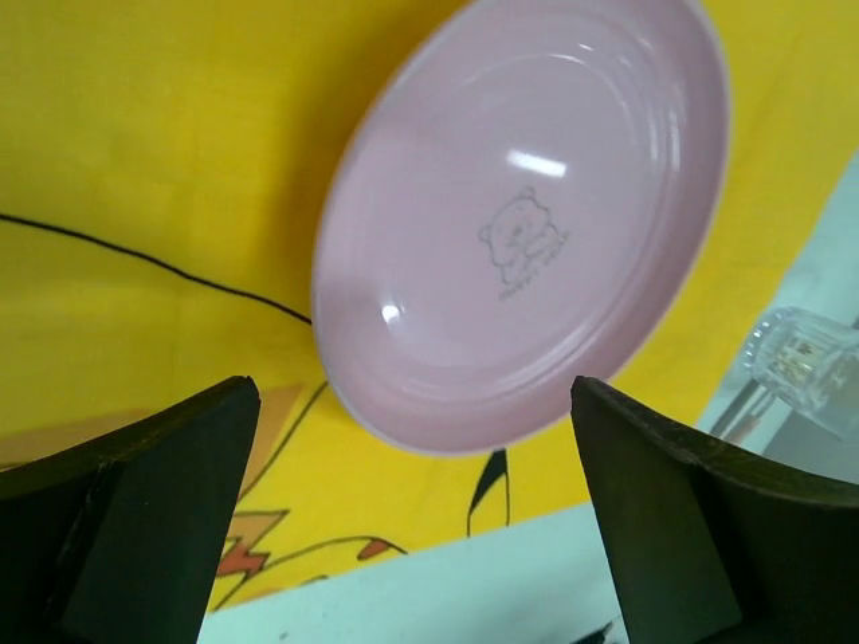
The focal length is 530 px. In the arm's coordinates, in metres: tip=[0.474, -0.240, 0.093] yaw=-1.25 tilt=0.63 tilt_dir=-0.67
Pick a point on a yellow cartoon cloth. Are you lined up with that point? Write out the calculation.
Yellow cartoon cloth: at (177, 133)
Spot straight below the gripper: (342, 311)
Error right in the image ≈ -0.038 m
Error up in the image ≈ 0.064 m
Image right, in the arm's axes = (cos(yaw), sin(yaw)) = (cos(-1.25), sin(-1.25)) = (0.315, -0.949)
Image up, in the arm's axes = (-sin(yaw), cos(yaw)) = (0.949, 0.315)
Move = error right · image right + error up · image up = -0.038 · (0.315, -0.949) + 0.064 · (0.949, 0.315) = (0.049, 0.056) m
New position = tip + move = (0.474, -0.240) + (0.049, 0.056) = (0.523, -0.184) m
Length of the move = √(0.049² + 0.056²) = 0.074 m
Lined up (within 0.02 m)? 0.074 ≥ 0.02, so no
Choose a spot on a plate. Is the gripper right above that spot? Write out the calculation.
Plate: at (524, 197)
Spot straight below the gripper: (342, 311)
Error right in the image ≈ 0.084 m
Error up in the image ≈ 0.025 m
Image right, in the arm's axes = (cos(yaw), sin(yaw)) = (cos(-1.25), sin(-1.25)) = (0.315, -0.949)
Image up, in the arm's axes = (-sin(yaw), cos(yaw)) = (0.949, 0.315)
Move = error right · image right + error up · image up = 0.084 · (0.315, -0.949) + 0.025 · (0.949, 0.315) = (0.050, -0.072) m
New position = tip + move = (0.474, -0.240) + (0.050, -0.072) = (0.524, -0.312) m
Length of the move = √(0.050² + (-0.072)²) = 0.088 m
Lined up (within 0.02 m)? 0.088 ≥ 0.02, so no
